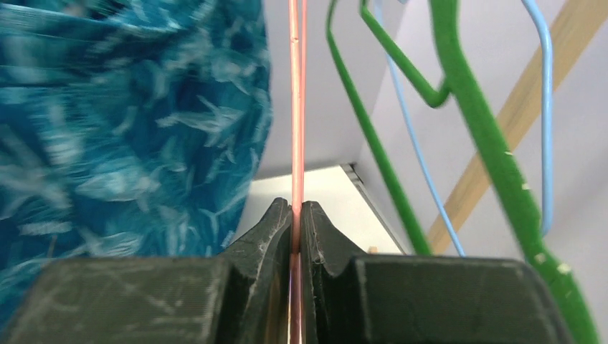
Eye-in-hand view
Operator: Tell me the distance from the viewpoint to pixel x=60, y=92.
Robot: 19 centimetres
Operator: Is the camera closer to pixel x=117, y=136 than to pixel x=583, y=286?
Robot: Yes
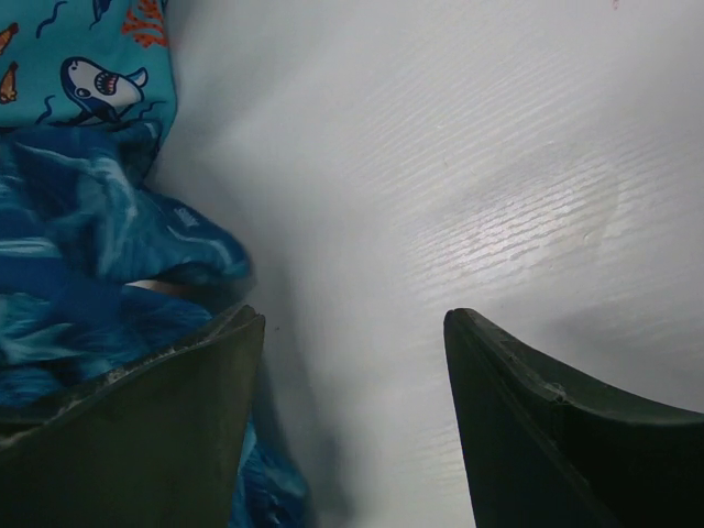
Operator: Tell me the distance from the viewpoint to pixel x=407, y=377.
Robot: 25 centimetres
Operator: Is the camera closer to pixel x=149, y=123 than to pixel x=517, y=301?
Robot: No
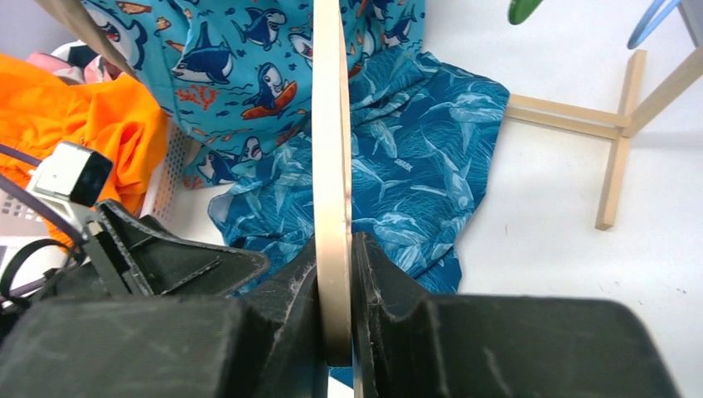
Operator: Tell me the distance from the viewpoint to pixel x=592, y=118.
Robot: 50 centimetres
Operator: Is the camera closer to pixel x=123, y=290 than to pixel x=108, y=38?
Robot: Yes
